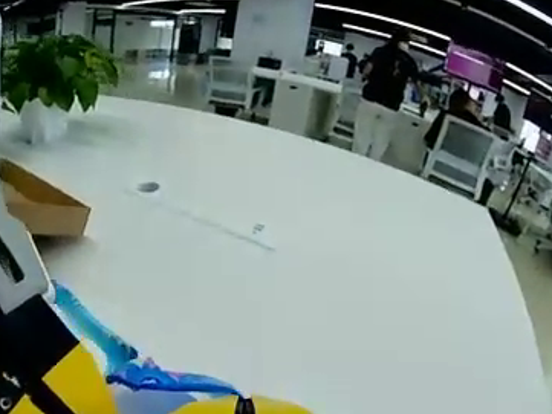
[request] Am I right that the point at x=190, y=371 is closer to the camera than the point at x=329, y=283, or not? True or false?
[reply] true
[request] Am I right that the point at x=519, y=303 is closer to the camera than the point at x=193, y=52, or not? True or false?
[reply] true
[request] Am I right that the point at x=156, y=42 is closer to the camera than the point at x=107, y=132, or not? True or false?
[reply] false
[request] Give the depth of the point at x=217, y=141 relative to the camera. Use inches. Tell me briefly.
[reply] Maybe 32.4 inches.
